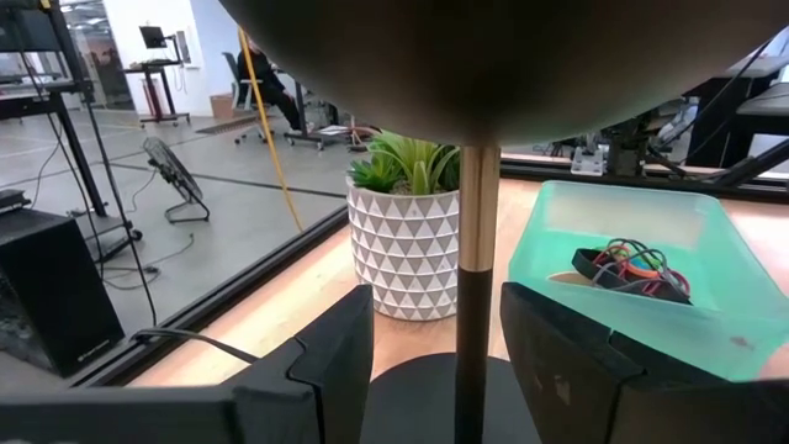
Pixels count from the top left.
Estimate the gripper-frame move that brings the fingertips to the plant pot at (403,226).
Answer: 0.6 cm left; 5.8 cm down; 21.7 cm forward
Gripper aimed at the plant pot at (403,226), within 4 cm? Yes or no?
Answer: no
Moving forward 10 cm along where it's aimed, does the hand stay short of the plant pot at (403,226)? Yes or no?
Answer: yes
